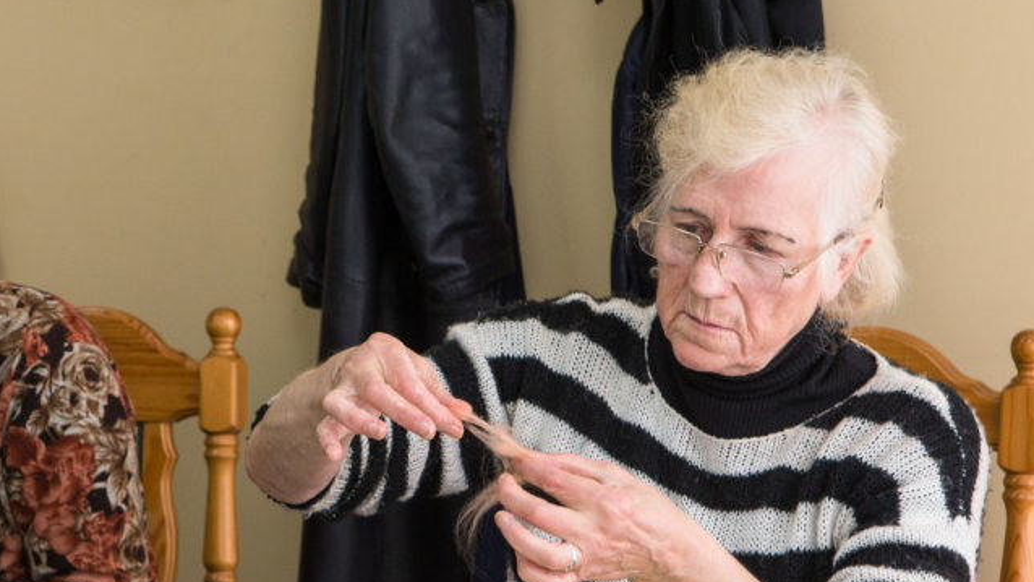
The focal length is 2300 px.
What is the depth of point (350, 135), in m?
2.505
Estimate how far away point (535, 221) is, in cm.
266.7
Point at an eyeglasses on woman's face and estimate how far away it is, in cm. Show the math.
Pixel: (723, 256)
Edge pixels: (637, 237), (822, 256)
Apparent size = √((822 − 637)² + (256 − 237)²) = 186 px
Actual size ≈ 14.3 cm
Depth = focal length × actual size / apparent size = 2300 × 14.3 / 186 = 176.8 cm
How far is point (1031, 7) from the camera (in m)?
2.273
